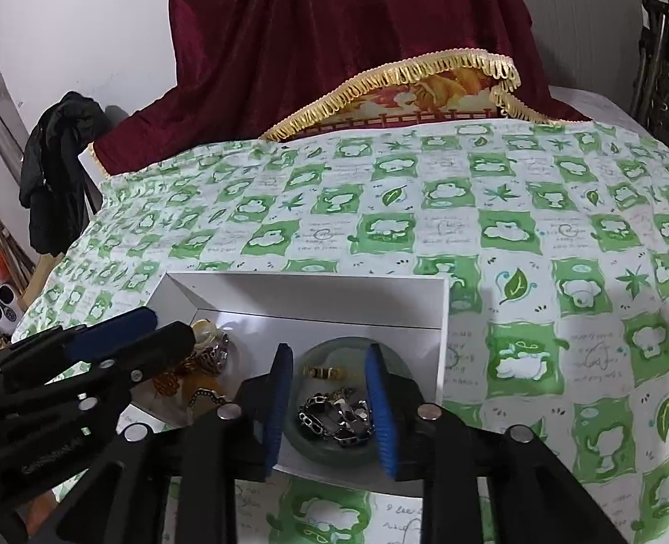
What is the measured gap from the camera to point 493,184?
22.8 cm

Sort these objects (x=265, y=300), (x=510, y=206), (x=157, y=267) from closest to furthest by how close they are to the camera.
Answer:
(x=265, y=300) < (x=510, y=206) < (x=157, y=267)

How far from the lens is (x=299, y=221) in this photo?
25.9 centimetres

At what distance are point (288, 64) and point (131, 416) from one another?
1.311 ft

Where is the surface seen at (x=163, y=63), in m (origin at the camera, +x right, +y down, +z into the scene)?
(-0.470, -0.583, 0.614)

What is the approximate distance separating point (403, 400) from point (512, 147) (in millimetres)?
288

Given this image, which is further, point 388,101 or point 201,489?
point 388,101

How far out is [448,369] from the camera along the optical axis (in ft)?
0.477

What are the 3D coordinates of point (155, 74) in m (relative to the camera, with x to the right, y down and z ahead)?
(-0.508, -0.572, 0.641)

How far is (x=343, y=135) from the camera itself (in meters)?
0.351

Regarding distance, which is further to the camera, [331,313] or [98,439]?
[331,313]

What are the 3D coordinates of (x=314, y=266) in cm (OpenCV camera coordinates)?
(-1.4, -0.4, 21.7)

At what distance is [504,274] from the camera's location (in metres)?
0.169

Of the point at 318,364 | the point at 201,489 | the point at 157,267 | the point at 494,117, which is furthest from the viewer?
the point at 494,117

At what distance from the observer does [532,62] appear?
0.237m

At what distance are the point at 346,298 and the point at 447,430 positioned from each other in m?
0.099

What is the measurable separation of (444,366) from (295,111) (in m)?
0.374

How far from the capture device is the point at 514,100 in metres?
0.288

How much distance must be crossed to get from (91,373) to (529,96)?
1.496ft

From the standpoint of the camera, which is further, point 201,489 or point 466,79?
point 466,79

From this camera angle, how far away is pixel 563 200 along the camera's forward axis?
0.642 ft

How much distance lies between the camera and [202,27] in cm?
27.8
